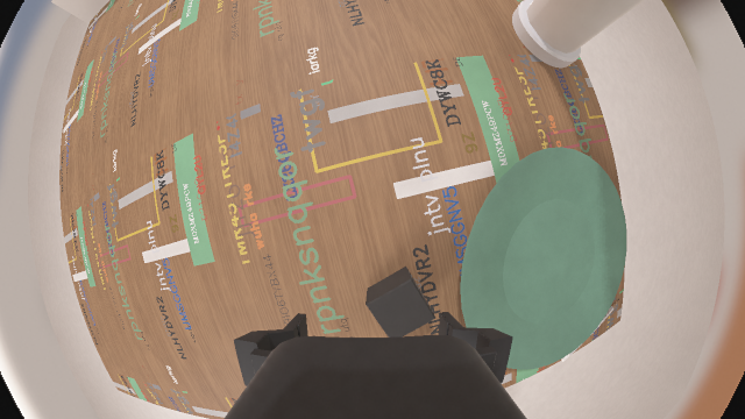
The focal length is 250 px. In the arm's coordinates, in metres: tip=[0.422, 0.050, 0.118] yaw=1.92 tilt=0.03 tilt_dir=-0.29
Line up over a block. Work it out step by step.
Block: pixel (398, 304)
Where the gripper would land: (373, 307)
Offset right in the picture ~ 0.017 m
Offset up in the picture ~ 0.002 m
Picture right, in the arm's axes = (cos(yaw), sin(yaw)) = (cos(1.92), sin(1.92)) = (-0.342, 0.940)
Picture up, in the arm's axes = (-sin(yaw), cos(yaw)) = (-0.940, -0.342)
Move = offset right * picture right + offset up * picture up = 0.017 * (-0.342, 0.940) + 0.002 * (-0.940, -0.342) = (-0.008, 0.015) m
Goal = tip + move = (0.422, 0.050) + (-0.008, 0.015) = (0.414, 0.065) m
Distance to move = sqrt((-0.008)**2 + 0.015**2) = 0.017 m
Lined up before the move (within 0.02 m)? 0.017 < 0.02, so yes
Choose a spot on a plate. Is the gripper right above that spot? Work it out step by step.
Plate: pixel (545, 256)
Where the gripper would land: (373, 307)
Offset right in the picture ~ 0.164 m
Offset up in the picture ~ 0.022 m
Picture right, in the arm's axes = (cos(yaw), sin(yaw)) = (cos(1.92), sin(1.92)) = (-0.342, 0.940)
Picture up, in the arm's axes = (-sin(yaw), cos(yaw)) = (-0.940, -0.342)
Move = offset right * picture right + offset up * picture up = 0.164 * (-0.342, 0.940) + 0.022 * (-0.940, -0.342) = (-0.077, 0.147) m
Goal = tip + move = (0.422, 0.050) + (-0.077, 0.147) = (0.345, 0.197) m
Distance to move = sqrt((-0.077)**2 + 0.147**2) = 0.166 m
Lined up (within 0.02 m)? 0.166 >= 0.02, so no
